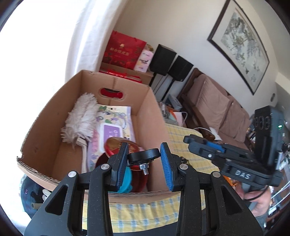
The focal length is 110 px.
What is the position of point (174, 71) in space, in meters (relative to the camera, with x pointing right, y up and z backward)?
(0.290, 0.431, -0.966)

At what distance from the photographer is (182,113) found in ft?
3.451

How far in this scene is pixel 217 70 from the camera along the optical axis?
1.133 meters

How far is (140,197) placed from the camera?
0.384 feet

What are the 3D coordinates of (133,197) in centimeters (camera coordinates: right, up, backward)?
(-1.3, -9.9, -11.2)

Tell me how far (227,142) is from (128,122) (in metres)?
1.492

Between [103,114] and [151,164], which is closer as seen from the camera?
[151,164]

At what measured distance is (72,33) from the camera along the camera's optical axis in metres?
0.226

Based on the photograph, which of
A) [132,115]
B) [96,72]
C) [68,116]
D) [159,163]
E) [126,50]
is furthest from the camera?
[126,50]

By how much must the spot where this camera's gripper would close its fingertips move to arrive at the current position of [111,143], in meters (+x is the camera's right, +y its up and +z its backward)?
(-0.071, -0.023, -0.104)

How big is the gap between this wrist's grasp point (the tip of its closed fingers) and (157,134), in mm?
140

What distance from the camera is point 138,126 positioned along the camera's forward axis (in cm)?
40.4

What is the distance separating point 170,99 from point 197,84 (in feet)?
1.183

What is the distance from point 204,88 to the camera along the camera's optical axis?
1028 mm

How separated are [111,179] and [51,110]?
20.8 centimetres

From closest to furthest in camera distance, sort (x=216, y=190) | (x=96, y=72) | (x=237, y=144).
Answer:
(x=216, y=190) < (x=96, y=72) < (x=237, y=144)

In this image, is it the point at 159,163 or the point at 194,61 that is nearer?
the point at 159,163

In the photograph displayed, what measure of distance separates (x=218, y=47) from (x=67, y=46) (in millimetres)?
1482

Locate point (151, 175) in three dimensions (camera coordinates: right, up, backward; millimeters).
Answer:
(19, -138, -236)

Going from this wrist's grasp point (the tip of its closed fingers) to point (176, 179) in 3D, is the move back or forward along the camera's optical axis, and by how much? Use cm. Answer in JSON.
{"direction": "back", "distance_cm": 6.3}

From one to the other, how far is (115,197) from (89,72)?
13.94 inches

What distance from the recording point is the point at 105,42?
1.135 ft

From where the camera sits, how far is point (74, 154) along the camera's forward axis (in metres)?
0.236

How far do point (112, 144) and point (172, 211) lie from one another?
24.1cm

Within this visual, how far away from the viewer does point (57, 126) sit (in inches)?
8.30

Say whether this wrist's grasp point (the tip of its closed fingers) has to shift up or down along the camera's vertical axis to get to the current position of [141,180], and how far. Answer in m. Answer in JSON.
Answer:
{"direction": "down", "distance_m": 0.106}

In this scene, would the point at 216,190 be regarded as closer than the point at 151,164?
Yes
